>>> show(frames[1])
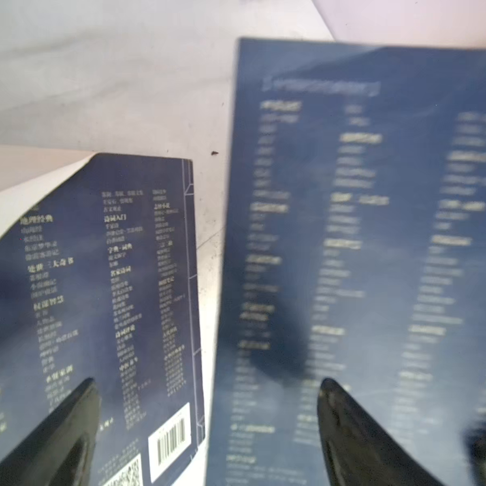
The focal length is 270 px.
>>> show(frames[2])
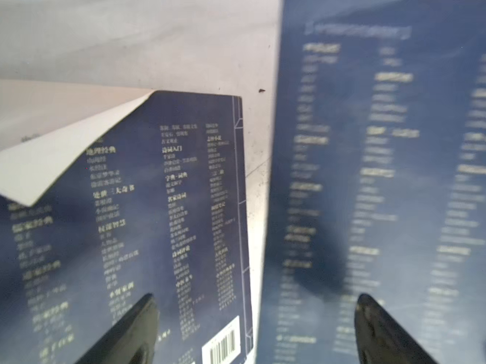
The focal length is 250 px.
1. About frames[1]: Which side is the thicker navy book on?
right
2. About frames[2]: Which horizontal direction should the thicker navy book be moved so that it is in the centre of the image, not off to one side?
left
